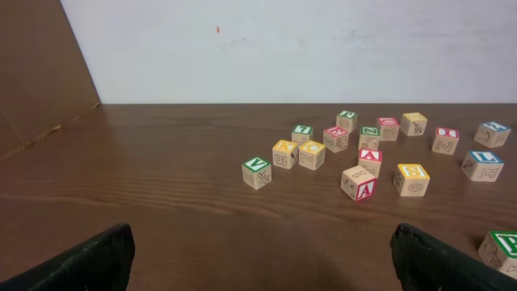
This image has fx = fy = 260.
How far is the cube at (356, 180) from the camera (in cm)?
33.4
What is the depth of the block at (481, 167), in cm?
35.0
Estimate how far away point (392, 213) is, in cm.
31.2
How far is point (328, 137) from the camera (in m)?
0.43
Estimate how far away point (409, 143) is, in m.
0.44
